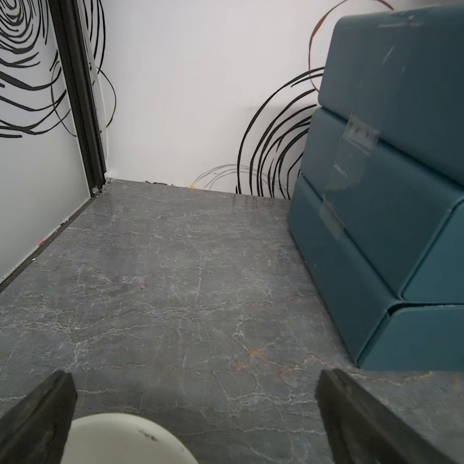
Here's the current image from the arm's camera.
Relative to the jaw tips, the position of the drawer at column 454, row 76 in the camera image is higher.
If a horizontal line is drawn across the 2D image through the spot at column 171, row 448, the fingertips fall above it.
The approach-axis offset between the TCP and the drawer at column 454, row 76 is 9.2 centimetres.
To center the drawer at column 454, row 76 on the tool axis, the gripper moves 13.3 centimetres to the right and 9.5 centimetres up.
